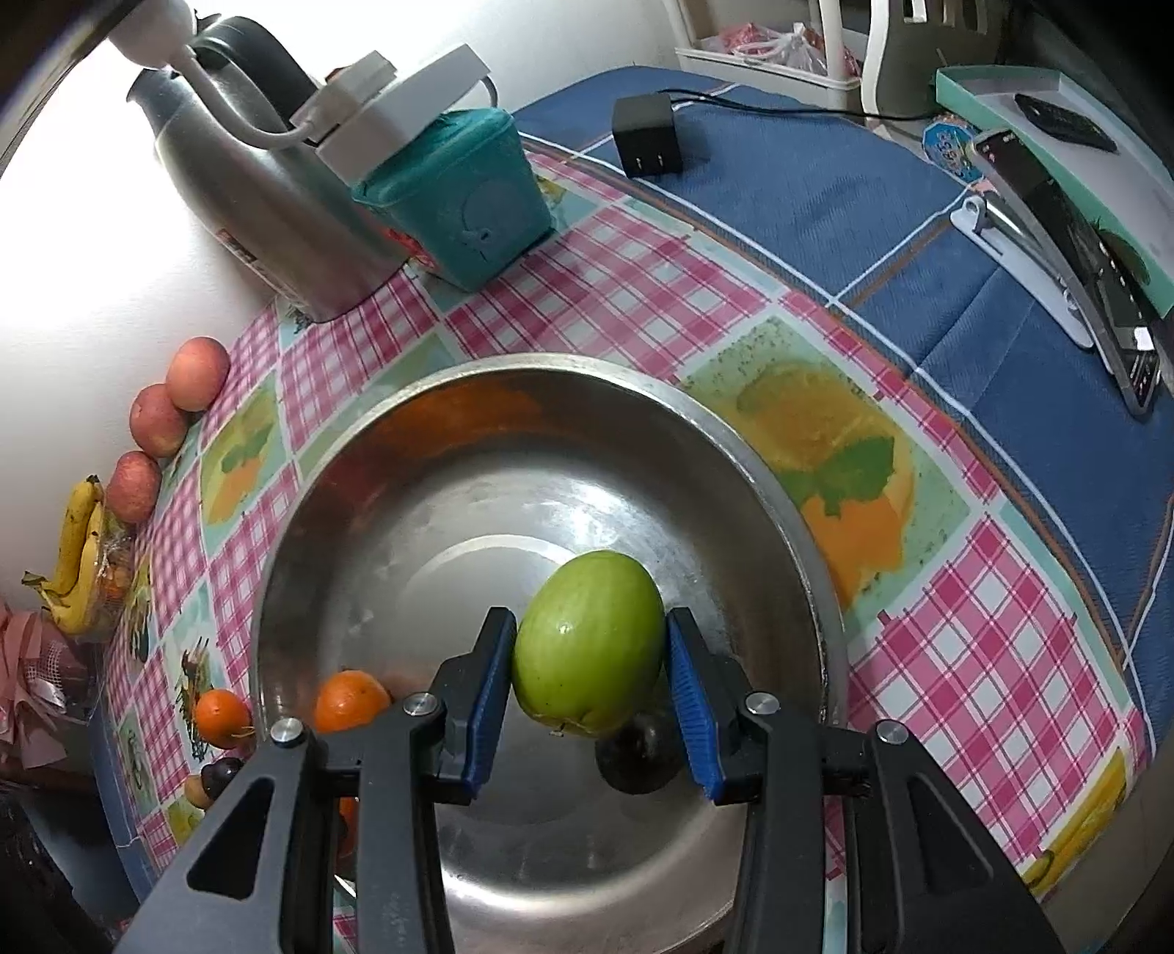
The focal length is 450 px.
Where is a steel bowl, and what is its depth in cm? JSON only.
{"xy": [499, 468], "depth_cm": 18.2}
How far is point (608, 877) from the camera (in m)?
0.120
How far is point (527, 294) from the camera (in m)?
0.217
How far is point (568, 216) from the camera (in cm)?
23.3
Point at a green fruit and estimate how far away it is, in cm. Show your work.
Pixel: (588, 647)
Edge pixels: (520, 627), (661, 656)
Span in the image = √((661 − 520)² + (656 − 627)²) = 144 px
Real span ≈ 3.5 cm
Distance = focal length × real span ÷ span in the image = 450 × 3.5 ÷ 144 = 10.9 cm
